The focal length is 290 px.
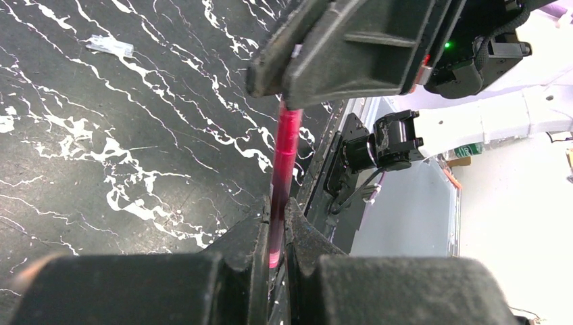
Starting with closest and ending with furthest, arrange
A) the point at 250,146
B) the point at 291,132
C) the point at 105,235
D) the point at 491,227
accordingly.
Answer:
the point at 291,132, the point at 105,235, the point at 250,146, the point at 491,227

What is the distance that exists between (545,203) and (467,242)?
1.976 ft

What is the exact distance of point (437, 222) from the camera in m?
0.794

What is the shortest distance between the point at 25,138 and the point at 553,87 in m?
0.577

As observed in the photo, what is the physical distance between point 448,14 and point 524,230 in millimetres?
2621

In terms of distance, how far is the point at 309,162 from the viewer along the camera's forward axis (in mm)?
497

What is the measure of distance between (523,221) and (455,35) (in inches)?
100.63

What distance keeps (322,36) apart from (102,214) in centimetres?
27.5

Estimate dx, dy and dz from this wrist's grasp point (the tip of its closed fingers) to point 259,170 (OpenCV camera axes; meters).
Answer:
(-0.029, -0.011, 0.272)

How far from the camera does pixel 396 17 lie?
13.2 centimetres

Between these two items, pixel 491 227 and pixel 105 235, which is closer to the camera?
pixel 105 235

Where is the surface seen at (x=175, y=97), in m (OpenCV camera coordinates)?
(-0.130, -0.084, 0.358)

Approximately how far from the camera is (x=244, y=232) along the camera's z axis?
93 mm

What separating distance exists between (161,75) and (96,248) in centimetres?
20.6

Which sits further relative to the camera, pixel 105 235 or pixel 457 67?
pixel 105 235

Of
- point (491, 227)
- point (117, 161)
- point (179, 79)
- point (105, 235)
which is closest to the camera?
point (105, 235)

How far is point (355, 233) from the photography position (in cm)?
53.6

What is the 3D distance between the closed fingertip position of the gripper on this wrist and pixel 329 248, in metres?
0.071

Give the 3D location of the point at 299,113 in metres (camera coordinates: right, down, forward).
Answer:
(0.007, -0.020, 0.116)

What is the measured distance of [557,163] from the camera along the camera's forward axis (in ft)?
7.316

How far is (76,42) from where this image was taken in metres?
0.296

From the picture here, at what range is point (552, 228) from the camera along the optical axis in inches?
78.62

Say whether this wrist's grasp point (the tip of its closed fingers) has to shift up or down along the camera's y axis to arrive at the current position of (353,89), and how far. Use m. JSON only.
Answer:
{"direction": "up", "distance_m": 0.051}

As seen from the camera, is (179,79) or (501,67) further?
(179,79)

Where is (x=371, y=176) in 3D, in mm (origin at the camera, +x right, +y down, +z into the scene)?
(156, 19, 502)

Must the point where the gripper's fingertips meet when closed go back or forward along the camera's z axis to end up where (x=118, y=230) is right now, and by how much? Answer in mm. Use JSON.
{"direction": "forward", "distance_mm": 136}

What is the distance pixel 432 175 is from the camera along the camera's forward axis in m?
0.835
